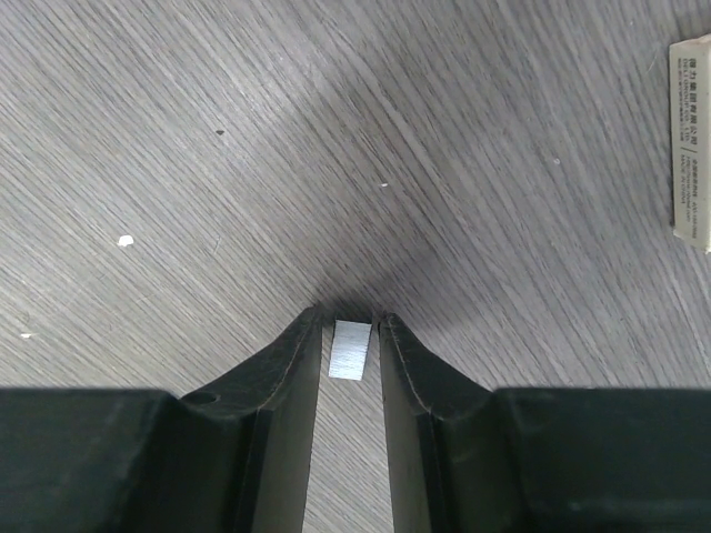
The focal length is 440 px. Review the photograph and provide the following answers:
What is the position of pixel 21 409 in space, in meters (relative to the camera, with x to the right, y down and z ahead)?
(-0.026, 0.011, 0.033)

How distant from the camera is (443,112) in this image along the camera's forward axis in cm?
11.6

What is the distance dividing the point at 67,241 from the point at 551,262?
15.5cm

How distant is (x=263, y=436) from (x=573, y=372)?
13.7 cm

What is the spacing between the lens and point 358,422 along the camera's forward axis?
17.6 cm

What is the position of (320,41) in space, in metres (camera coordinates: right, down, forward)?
(-0.009, -0.056, 0.109)

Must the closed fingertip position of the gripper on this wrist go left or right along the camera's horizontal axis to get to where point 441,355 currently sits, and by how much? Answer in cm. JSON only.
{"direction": "right", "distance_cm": 3.3}

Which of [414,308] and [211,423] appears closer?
[211,423]

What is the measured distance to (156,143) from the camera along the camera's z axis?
123 millimetres

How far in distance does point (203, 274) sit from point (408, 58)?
9.1 cm

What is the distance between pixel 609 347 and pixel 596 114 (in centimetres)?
8.3

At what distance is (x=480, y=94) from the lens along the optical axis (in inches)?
4.48

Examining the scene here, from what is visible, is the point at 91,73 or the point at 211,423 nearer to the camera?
the point at 211,423

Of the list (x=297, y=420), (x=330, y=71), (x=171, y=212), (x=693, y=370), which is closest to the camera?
(x=297, y=420)

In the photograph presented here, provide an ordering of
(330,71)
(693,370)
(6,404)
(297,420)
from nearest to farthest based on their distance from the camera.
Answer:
(6,404) → (297,420) → (330,71) → (693,370)

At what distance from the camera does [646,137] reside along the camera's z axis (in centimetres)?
11.8

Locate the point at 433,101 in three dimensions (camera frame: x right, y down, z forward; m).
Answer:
(0.020, -0.044, 0.115)

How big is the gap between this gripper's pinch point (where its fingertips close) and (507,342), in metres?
0.06

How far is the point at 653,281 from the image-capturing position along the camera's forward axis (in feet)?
0.46

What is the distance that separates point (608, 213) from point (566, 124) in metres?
0.03

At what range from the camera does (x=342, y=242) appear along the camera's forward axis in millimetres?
136

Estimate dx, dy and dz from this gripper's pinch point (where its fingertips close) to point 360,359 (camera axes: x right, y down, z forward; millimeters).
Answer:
(4, 15, 5)

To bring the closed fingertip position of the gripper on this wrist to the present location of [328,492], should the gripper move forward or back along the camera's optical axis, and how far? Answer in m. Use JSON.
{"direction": "forward", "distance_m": 0.050}

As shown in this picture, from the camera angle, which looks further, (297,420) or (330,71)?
(330,71)

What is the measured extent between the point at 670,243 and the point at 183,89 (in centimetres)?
15.0

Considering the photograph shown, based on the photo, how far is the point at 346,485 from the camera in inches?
7.75

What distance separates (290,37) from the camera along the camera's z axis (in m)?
0.11
